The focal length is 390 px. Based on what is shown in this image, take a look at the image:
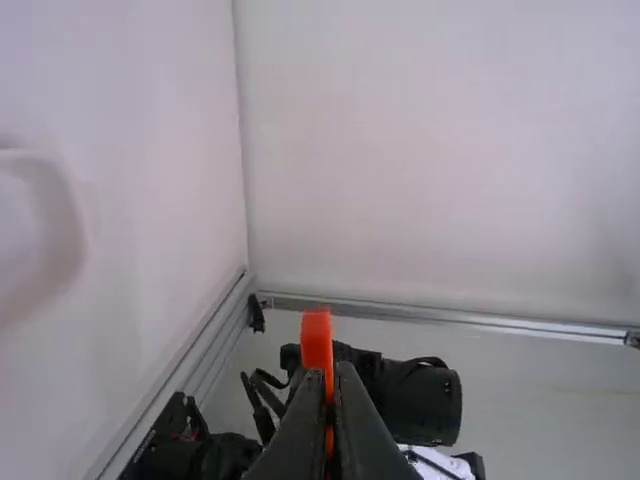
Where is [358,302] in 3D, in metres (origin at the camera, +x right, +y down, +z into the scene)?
(0.077, 0.151, 1.007)

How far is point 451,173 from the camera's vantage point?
877 millimetres

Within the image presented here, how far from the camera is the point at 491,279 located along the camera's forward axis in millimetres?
967

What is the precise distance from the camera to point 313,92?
84.8 cm

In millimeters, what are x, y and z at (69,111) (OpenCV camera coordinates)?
(-272, -139, 406)

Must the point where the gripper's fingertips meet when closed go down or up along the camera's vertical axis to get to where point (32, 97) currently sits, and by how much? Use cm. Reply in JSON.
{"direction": "up", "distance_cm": 17.2}

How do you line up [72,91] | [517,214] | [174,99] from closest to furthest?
[72,91], [174,99], [517,214]

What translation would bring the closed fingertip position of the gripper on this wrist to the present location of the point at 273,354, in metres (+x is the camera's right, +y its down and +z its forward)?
(-0.154, 0.274, 0.991)

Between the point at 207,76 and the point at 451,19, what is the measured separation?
0.482 meters

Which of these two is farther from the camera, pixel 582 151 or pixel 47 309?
pixel 582 151

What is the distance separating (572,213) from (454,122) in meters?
0.340

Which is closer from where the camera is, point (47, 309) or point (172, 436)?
point (47, 309)

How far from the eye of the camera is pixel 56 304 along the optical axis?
358 mm

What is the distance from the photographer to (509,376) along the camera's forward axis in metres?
1.008

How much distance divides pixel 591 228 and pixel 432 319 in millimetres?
416

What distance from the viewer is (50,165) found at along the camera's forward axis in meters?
0.344

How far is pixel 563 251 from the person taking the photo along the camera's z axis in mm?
907

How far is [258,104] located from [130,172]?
435mm

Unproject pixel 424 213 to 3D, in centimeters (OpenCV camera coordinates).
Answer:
(22.6, -7.2, 92.4)

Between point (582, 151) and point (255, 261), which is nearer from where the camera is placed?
point (582, 151)

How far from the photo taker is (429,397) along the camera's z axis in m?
0.281

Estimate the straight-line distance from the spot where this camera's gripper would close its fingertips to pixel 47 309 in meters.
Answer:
0.361

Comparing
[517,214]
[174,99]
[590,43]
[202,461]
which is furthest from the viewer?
[517,214]

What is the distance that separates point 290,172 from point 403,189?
26.9 cm

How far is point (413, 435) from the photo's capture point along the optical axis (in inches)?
11.13

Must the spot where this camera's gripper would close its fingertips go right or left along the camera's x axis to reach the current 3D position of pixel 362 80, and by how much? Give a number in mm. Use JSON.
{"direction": "right", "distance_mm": 71}

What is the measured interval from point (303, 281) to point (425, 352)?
37.3cm
